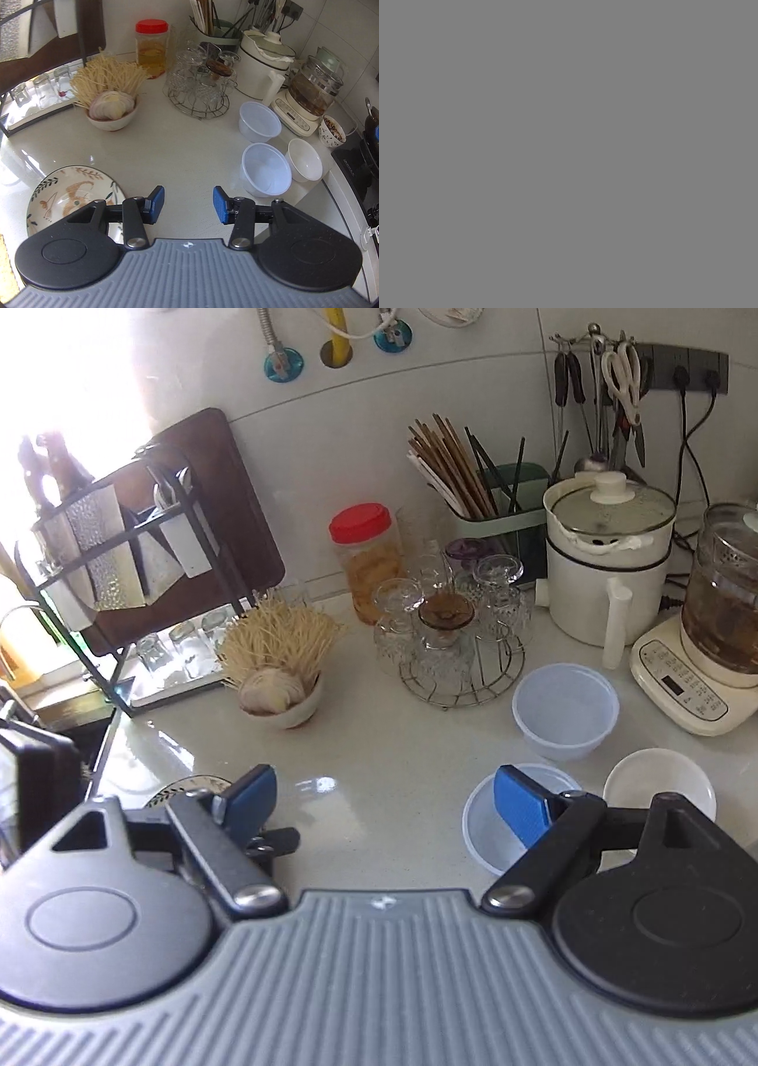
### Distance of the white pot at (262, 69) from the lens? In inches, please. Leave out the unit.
17.2

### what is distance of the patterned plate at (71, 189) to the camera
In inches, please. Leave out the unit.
9.6

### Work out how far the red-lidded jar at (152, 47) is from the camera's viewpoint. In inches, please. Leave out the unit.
16.8

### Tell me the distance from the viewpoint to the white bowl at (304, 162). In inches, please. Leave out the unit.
15.8

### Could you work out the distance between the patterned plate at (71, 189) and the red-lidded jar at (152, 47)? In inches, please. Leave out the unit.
15.9

